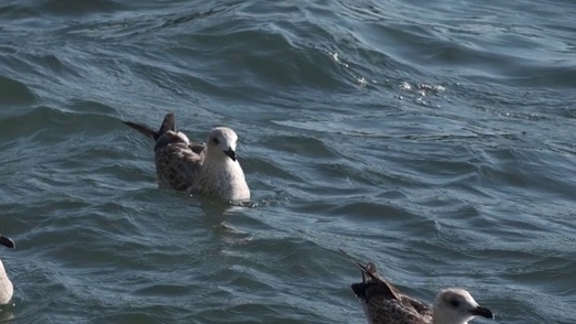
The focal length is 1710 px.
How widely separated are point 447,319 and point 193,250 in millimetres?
2944

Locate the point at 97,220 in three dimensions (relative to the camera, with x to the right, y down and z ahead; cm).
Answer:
(-157, 49, 1416)

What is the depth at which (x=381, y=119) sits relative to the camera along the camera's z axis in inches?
691

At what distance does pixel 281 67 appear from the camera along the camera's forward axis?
1912 cm

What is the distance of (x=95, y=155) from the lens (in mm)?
15897

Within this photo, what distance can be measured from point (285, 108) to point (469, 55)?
3.19m

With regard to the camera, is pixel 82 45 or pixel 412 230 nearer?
pixel 412 230

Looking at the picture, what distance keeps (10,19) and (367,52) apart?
4394 mm

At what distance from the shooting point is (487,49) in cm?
2044

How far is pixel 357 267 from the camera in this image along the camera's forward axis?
13.4 metres

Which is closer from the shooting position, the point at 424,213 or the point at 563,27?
the point at 424,213

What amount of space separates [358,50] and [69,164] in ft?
17.0

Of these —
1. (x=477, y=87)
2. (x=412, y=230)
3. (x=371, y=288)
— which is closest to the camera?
(x=371, y=288)

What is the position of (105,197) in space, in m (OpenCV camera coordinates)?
(-1.57, 0.31, 14.73)

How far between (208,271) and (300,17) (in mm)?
8143

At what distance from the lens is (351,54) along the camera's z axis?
19.6 meters

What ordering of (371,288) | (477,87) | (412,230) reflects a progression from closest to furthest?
(371,288) → (412,230) → (477,87)

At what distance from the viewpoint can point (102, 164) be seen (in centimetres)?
1569

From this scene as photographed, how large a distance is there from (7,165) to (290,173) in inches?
101

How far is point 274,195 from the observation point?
600 inches

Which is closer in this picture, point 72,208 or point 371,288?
point 371,288

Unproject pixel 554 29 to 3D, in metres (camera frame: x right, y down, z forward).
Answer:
(3.41, -1.70, 21.88)

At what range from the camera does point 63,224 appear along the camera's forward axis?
14.0m
